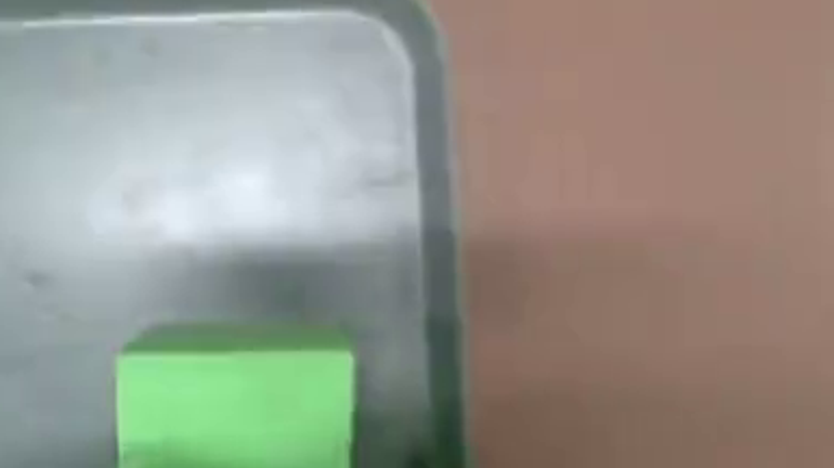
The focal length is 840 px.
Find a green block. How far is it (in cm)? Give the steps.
Pixel: (237, 417)
Edges: (120, 458), (349, 458)
Apparent size = 349 - 120 = 229 px
Actual size ~ 5.9 cm
Depth = focal length * actual size / apparent size = 840 * 5.9 / 229 = 21.6 cm
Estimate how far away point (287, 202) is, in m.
0.277
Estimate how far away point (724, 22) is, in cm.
28.4
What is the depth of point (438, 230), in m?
0.277
